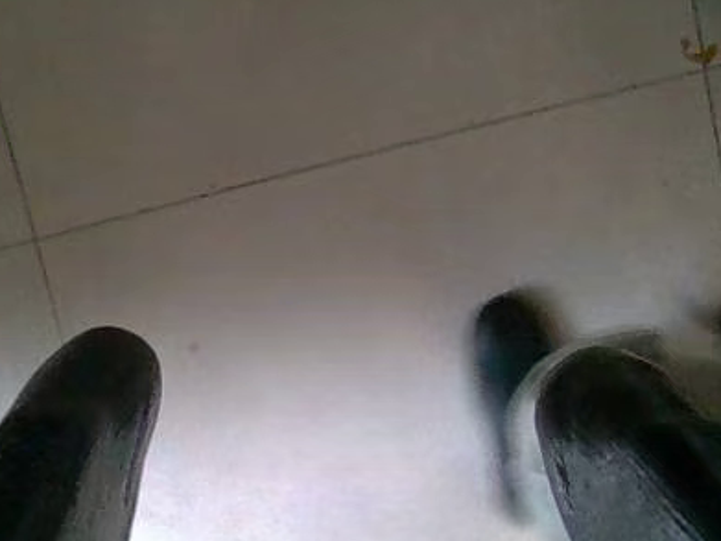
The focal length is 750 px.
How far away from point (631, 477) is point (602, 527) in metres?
0.01

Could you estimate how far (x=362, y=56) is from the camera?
61.0cm

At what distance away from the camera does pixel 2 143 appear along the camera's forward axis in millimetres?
622

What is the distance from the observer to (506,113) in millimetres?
614

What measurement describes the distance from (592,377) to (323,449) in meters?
0.55

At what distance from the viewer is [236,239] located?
0.62 m

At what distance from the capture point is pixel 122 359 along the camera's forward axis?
0.09m

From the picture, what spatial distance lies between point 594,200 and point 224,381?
334mm

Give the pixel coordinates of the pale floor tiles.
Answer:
(316, 78)

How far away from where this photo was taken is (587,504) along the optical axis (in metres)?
0.09

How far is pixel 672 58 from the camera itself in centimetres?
61.4

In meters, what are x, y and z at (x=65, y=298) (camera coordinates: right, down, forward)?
(-0.252, 0.023, 0.624)

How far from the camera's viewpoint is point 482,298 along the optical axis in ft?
2.02

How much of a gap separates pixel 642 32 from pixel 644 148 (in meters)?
0.09

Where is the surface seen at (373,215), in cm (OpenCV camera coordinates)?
(1.0, -4.4, 61.6)
